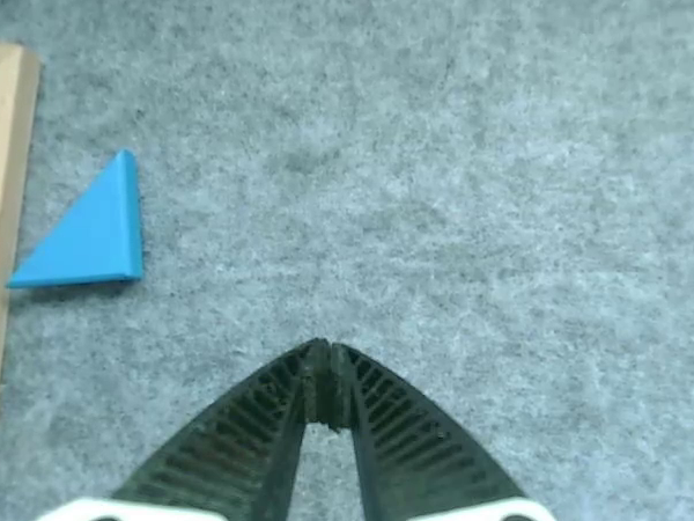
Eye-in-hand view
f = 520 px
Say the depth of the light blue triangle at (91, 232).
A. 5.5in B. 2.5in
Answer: A
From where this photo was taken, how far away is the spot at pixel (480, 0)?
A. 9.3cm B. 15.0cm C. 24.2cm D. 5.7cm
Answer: B
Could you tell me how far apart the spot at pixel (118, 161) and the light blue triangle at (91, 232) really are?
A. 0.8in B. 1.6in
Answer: A
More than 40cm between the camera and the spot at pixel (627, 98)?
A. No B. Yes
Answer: A
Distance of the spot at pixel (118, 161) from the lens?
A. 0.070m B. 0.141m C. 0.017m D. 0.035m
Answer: B
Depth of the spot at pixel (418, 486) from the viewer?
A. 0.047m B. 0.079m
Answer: B
